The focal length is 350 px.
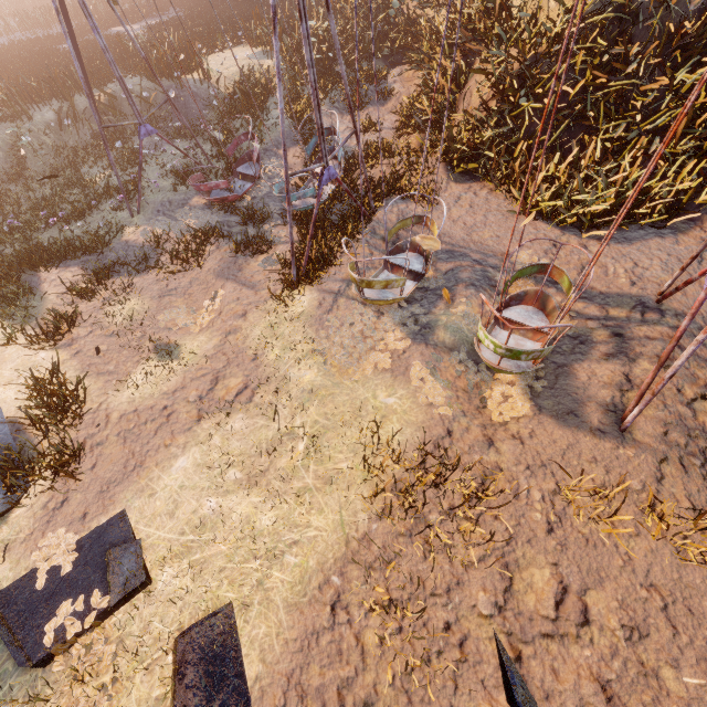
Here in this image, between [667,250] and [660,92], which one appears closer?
[667,250]

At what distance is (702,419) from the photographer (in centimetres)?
511

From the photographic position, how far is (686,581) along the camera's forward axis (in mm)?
3779

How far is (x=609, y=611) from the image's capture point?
3.70 metres

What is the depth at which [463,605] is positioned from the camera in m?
3.84

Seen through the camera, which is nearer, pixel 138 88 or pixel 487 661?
pixel 487 661

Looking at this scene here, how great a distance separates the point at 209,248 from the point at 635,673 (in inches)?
399

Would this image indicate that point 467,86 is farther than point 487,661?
Yes

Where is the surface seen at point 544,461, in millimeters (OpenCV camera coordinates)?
(2552, 1443, 4734)

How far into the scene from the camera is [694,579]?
12.4 feet

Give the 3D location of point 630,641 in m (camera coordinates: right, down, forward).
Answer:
(2.78, 2.89, 3.55)

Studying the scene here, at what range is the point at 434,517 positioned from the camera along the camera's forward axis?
441 centimetres

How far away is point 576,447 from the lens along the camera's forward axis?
4.87 m

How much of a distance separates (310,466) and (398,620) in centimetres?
205

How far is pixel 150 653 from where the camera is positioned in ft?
12.6

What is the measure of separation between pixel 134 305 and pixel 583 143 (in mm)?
10807

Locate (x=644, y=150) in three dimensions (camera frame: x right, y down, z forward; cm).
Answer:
(661, -460, 802)

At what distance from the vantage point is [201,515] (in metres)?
4.70

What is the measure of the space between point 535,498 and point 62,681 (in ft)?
18.6

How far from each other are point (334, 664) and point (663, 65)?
39.0 ft

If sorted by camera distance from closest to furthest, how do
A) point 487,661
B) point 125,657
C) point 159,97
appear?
point 487,661, point 125,657, point 159,97

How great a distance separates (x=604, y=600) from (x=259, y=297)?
703cm

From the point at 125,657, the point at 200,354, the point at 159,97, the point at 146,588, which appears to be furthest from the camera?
the point at 159,97
